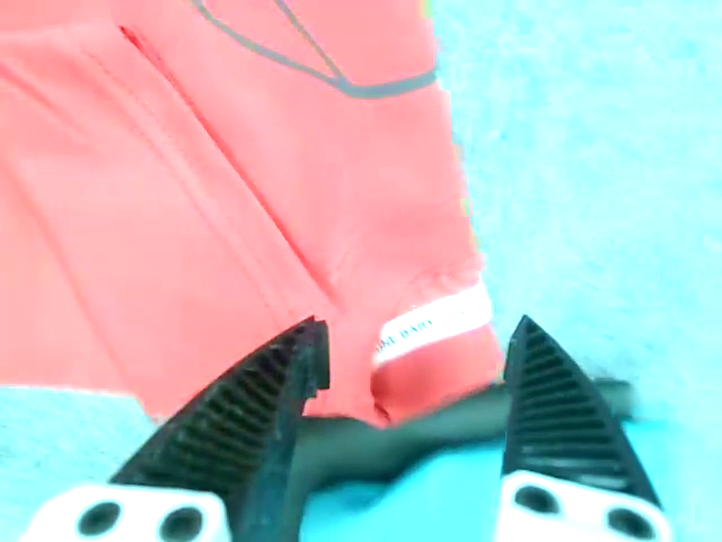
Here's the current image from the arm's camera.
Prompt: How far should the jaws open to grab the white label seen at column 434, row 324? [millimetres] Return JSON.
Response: {"estimate_mm": 13}

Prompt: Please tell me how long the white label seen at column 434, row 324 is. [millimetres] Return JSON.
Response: {"estimate_mm": 43}

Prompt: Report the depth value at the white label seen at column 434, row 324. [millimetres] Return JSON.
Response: {"estimate_mm": 180}

